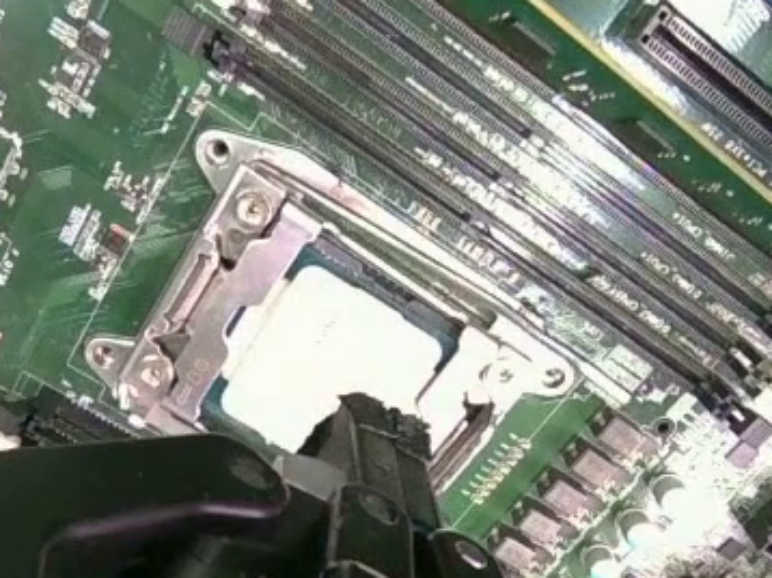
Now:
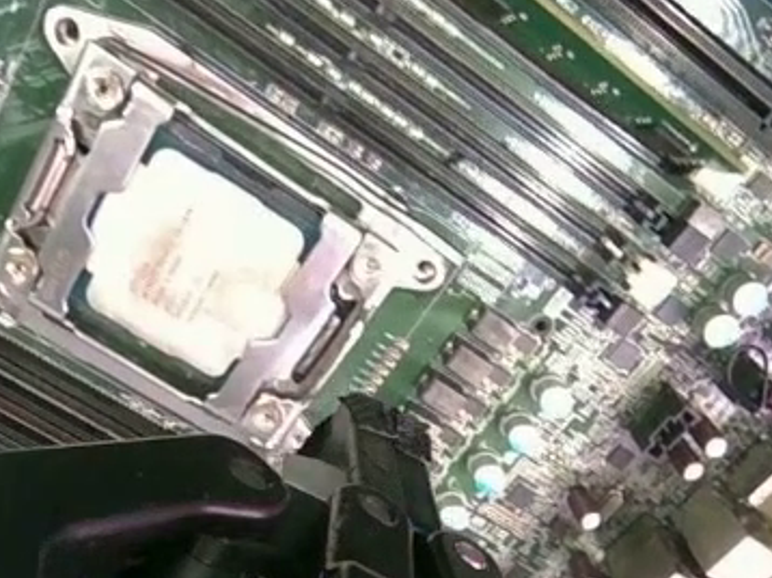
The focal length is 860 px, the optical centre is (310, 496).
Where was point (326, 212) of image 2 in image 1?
[465, 325]
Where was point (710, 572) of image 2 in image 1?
out of view
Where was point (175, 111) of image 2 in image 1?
[322, 229]
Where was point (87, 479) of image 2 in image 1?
on the gripper
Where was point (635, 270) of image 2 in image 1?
[767, 384]
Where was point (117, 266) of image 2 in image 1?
[253, 374]
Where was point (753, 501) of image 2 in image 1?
out of view
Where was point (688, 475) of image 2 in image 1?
out of view
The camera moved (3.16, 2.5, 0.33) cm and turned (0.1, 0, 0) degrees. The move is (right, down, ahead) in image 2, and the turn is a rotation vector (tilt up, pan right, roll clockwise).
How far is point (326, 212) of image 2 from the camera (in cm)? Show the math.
In image 1: (465, 325)
Lens distortion: small
Corrected for the turn = (465, 325) rotated by (-0.1, 0, 0) degrees = (465, 327)
Disparity in x = 465 - 326 = 139 px
Pixels from centre = 465 - 310 = 155 px
Depth = (focal length * move right - pixels from centre * move ahead) / disparity = (860 * 3.16 - 155 * 0.33) / 139 = (2717.6 - 51.15) / 139 = 2666.45 / 139 = 19.2 cm
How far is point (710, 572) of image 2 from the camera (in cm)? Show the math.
In image 1: out of view, so can't triangulate
Depth: about 21.1 cm
